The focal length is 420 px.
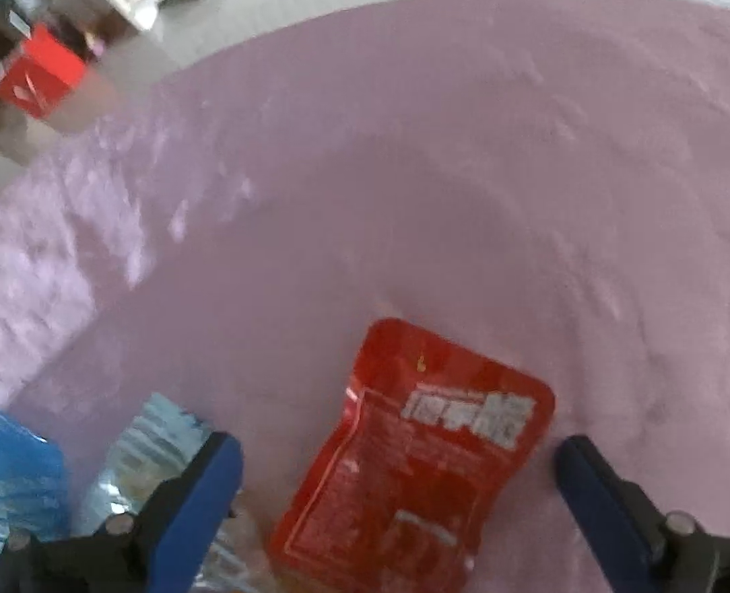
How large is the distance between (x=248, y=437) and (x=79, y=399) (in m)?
0.112

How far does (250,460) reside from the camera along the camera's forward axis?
12.8 cm

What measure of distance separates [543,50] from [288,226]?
0.121m

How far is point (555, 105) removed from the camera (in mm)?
124

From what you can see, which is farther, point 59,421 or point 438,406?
point 59,421

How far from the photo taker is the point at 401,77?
0.147 metres

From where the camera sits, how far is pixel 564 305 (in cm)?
10.9

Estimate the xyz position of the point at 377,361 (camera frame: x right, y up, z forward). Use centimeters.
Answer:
(0.4, -1.9, 12.2)

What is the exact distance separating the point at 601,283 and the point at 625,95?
76mm

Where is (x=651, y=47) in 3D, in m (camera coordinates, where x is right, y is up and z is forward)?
(0.114, 0.106, 0.116)

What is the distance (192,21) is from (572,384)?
4.826 ft

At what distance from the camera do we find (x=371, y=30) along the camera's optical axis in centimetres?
16.0

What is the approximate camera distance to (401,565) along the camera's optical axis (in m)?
0.104

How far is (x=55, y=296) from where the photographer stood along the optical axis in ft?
0.637

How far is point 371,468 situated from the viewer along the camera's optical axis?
0.114 meters

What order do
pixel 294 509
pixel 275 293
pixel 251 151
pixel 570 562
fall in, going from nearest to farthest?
pixel 570 562 < pixel 294 509 < pixel 275 293 < pixel 251 151

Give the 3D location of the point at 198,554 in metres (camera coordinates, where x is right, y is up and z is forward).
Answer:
(-0.041, -0.060, 0.078)

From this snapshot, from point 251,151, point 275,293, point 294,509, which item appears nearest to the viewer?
point 294,509

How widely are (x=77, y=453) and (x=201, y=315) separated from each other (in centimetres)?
11.0

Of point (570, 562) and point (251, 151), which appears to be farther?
point (251, 151)

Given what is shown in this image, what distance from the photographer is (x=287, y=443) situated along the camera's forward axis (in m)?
0.126

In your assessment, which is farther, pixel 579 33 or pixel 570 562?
pixel 579 33

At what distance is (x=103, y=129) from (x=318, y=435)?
24.7cm
